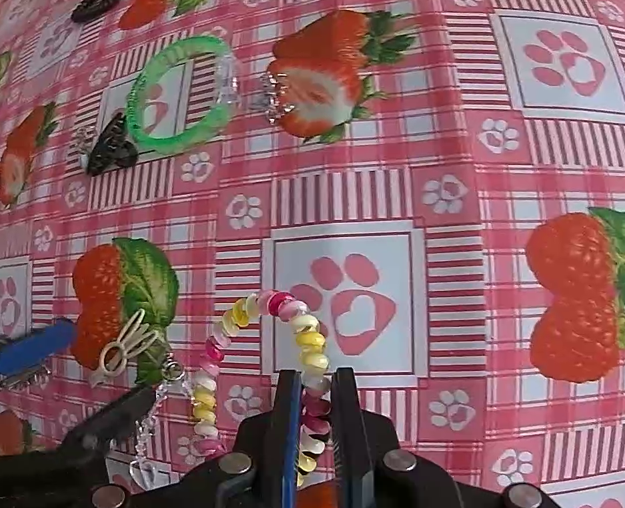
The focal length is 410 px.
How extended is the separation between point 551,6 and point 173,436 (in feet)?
1.070

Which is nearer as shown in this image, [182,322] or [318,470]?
[318,470]

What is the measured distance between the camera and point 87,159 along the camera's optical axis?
237 mm

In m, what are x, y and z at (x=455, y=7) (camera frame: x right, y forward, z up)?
(0.080, 0.192, 0.141)

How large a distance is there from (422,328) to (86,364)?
0.195 metres

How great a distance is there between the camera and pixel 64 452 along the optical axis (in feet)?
0.437

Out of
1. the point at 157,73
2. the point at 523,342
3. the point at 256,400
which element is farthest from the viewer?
the point at 157,73

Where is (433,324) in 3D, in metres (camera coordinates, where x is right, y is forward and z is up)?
(0.052, 0.171, -0.030)

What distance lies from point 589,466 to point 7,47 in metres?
0.619

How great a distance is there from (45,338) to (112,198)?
0.308 feet

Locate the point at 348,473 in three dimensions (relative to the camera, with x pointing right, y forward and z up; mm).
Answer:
(7, 70, -42)

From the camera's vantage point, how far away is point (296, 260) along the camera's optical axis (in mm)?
193

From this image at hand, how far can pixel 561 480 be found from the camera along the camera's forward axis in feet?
0.465

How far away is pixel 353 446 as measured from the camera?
7.8cm

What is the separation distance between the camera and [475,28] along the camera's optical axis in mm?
187

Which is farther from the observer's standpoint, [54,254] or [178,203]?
[54,254]

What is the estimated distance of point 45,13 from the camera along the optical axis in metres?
0.318

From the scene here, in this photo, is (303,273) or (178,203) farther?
(178,203)

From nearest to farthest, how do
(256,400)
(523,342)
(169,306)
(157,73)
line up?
(523,342), (256,400), (169,306), (157,73)

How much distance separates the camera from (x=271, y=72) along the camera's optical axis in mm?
216

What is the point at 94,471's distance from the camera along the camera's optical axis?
0.135 metres

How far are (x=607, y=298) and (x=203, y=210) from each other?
205 mm

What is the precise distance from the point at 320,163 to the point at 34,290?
0.215 metres
